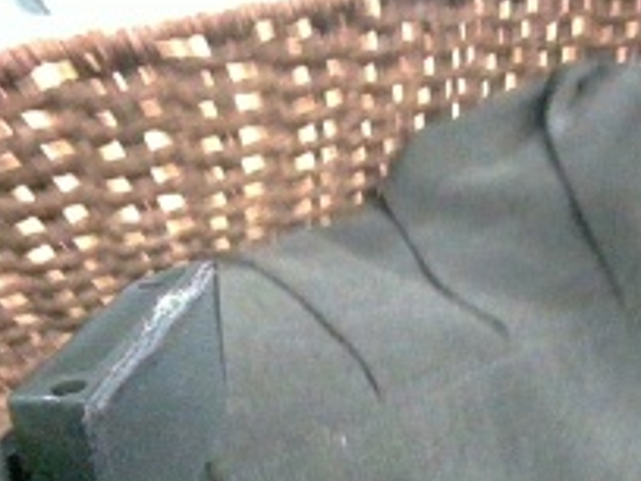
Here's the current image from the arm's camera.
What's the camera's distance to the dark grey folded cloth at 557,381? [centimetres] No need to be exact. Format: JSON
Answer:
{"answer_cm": 19}
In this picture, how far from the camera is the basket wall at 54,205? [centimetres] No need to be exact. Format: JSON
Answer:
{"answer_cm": 19}
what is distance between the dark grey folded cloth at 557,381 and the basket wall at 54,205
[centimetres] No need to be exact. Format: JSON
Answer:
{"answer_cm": 15}
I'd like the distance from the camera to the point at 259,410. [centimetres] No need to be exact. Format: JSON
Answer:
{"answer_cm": 15}
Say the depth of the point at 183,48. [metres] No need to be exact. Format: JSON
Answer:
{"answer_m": 0.18}
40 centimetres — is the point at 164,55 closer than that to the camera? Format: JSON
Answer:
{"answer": true}
